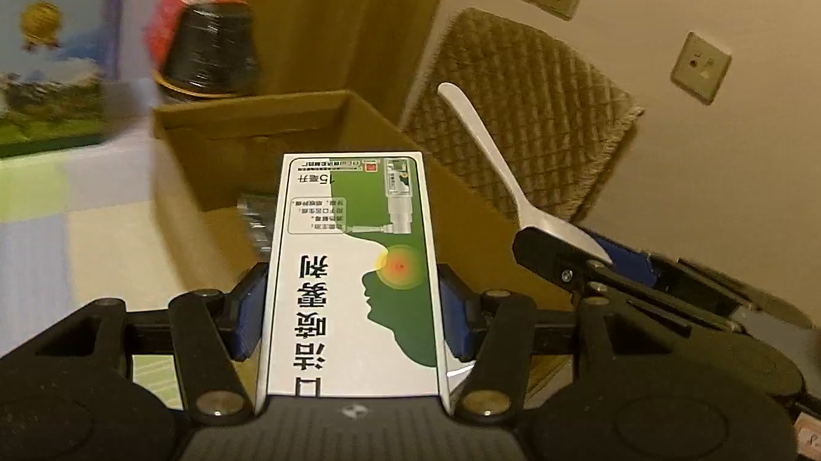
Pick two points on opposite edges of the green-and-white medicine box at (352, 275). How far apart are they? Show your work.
Physical size: about 5.1 cm
Edges: (267, 283), (437, 268)
Apparent size = sqrt((437 - 267)^2 + (283 - 268)^2) = 171 px
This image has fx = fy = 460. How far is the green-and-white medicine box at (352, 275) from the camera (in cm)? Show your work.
Depth = focal length * physical size / apparent size = 460 * 5.1 / 171 = 13.7 cm
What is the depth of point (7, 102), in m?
0.387
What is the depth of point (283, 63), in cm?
80.2
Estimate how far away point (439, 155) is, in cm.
90.8
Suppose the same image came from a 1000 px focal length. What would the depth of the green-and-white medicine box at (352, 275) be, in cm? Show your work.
Depth = focal length * physical size / apparent size = 1000 * 5.1 / 171 = 29.8 cm
